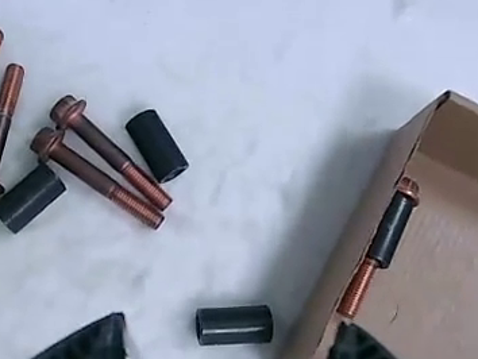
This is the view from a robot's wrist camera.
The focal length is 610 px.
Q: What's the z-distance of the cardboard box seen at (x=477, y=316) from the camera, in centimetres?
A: about 30.3 centimetres
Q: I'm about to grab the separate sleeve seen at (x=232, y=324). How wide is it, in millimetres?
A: about 17 millimetres
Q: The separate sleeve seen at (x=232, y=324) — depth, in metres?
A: about 0.281 metres
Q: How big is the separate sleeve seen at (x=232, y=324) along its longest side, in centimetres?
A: about 3.5 centimetres
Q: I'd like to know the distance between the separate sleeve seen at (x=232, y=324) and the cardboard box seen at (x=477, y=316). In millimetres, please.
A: about 125 millimetres
